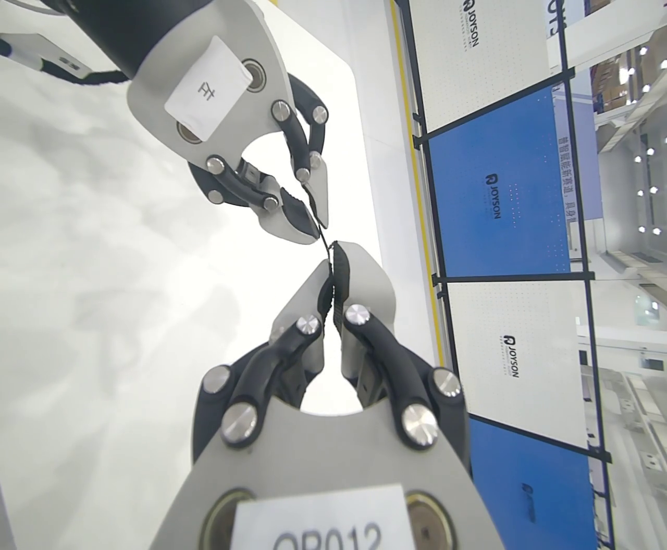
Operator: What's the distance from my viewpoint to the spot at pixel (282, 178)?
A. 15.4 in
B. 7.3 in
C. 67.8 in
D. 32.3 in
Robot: A. 15.4 in
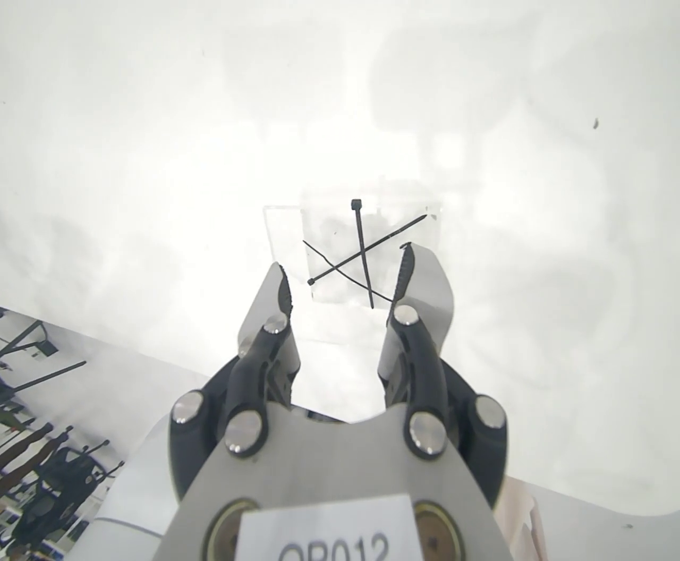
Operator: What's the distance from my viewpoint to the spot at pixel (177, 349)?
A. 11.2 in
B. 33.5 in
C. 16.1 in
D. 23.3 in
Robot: A. 11.2 in
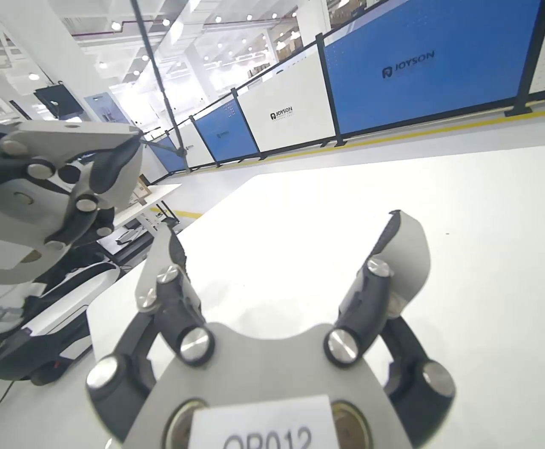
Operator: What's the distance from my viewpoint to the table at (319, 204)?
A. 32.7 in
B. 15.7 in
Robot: B. 15.7 in
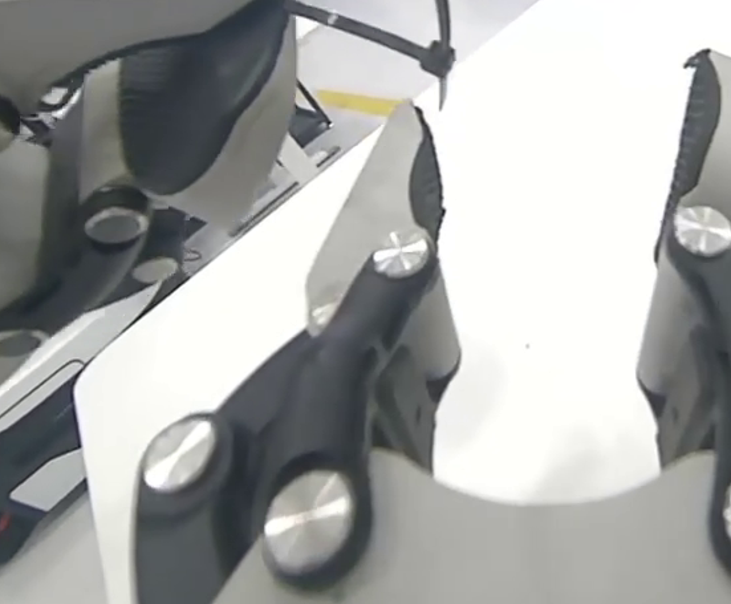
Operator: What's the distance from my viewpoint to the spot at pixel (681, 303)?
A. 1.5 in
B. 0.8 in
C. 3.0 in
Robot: C. 3.0 in
